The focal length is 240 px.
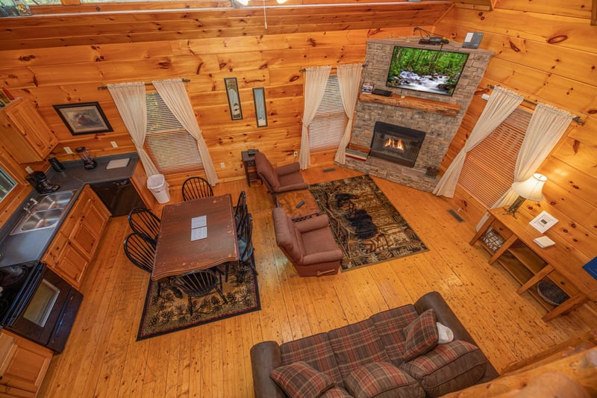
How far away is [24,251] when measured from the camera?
2.98 metres

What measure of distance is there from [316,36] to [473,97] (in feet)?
9.49

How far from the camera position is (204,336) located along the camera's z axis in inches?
122

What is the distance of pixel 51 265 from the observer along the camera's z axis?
9.86 feet

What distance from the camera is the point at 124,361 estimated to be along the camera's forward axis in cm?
290

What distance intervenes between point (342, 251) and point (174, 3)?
433 cm

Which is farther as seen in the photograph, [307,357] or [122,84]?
[122,84]

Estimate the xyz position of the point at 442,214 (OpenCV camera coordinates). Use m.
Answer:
(2.80, 0.30, 4.63)

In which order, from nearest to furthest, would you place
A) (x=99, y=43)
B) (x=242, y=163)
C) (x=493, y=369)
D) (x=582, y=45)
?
(x=493, y=369) < (x=582, y=45) < (x=99, y=43) < (x=242, y=163)

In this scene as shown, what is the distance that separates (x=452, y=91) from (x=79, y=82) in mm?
6124

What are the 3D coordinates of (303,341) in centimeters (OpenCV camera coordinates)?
(5, 153, 256)

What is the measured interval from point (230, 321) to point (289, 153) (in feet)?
12.1

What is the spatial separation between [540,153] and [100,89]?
21.5 ft

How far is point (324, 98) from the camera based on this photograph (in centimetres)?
506

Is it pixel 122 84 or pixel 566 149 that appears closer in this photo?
pixel 566 149

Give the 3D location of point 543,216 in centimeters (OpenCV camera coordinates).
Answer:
(329, 23, 321)

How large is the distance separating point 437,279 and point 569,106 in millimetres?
2704

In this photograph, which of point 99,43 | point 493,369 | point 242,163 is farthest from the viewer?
point 242,163

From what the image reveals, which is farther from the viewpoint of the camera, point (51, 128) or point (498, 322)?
point (51, 128)

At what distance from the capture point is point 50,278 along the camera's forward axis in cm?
295

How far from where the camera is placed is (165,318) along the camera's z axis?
3.25 m

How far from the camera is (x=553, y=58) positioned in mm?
2930

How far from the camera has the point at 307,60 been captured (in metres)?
4.45
